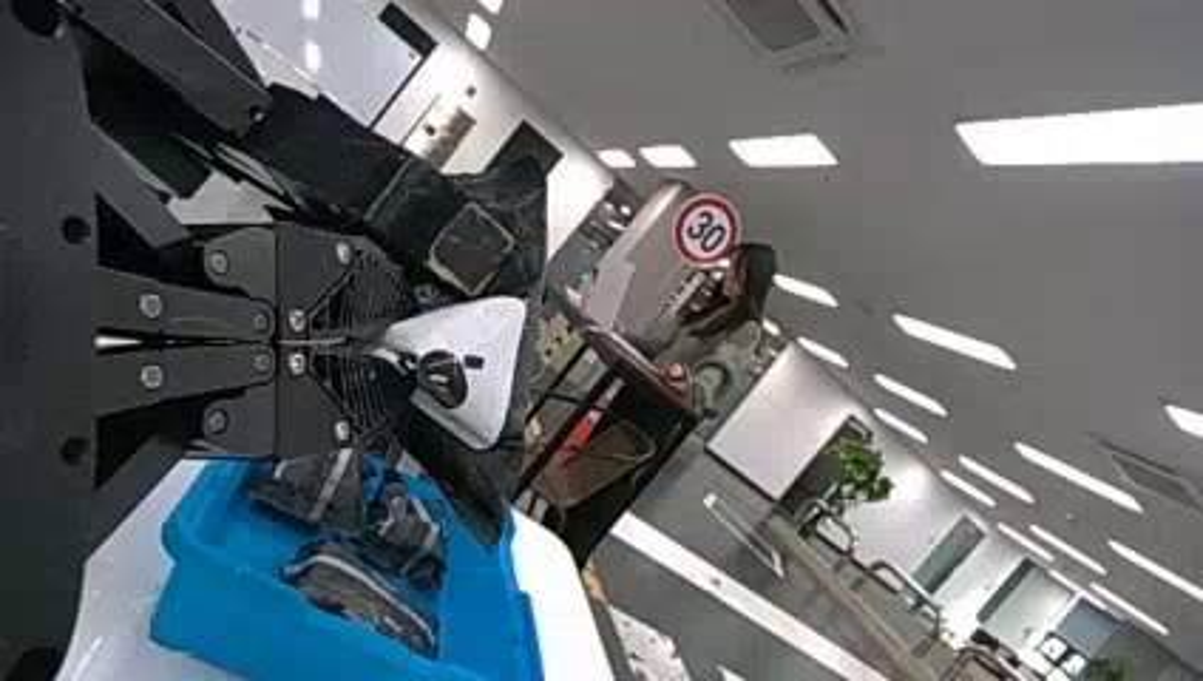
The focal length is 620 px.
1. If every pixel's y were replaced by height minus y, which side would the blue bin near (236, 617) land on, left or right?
left
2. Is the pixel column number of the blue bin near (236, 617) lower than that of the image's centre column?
yes
